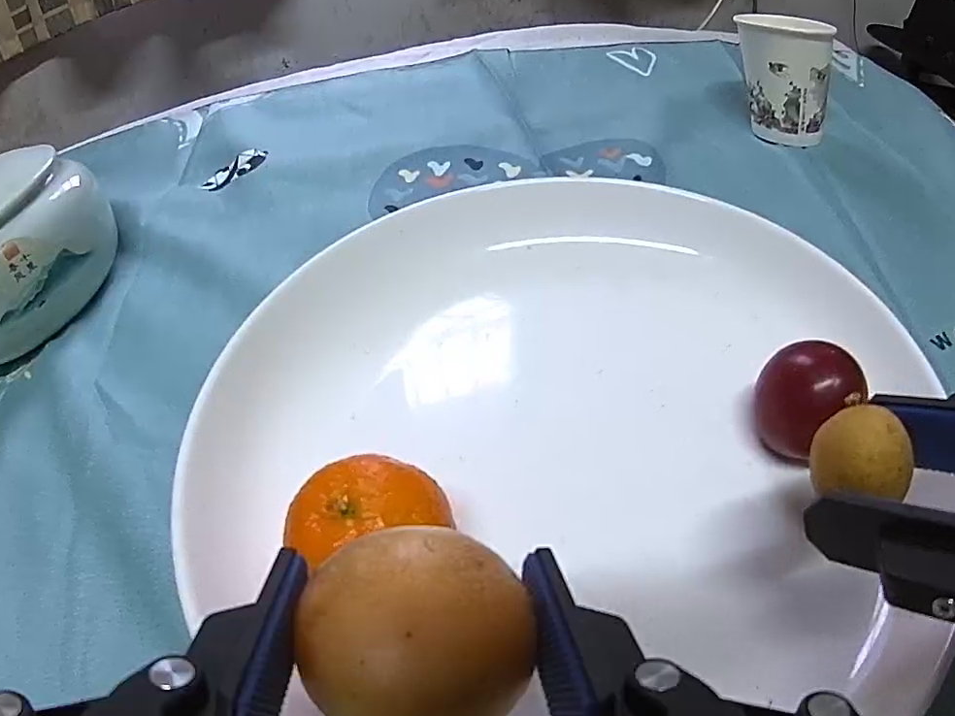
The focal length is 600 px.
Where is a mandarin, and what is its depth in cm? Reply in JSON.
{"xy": [370, 507], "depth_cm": 14.3}
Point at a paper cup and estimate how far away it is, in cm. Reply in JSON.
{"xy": [787, 78], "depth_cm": 27.3}
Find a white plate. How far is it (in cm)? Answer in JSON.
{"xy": [559, 299], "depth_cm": 23.0}
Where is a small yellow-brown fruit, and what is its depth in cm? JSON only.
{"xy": [862, 454], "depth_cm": 9.3}
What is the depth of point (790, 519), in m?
0.157
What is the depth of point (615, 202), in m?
0.234
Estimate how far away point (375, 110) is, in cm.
38.3
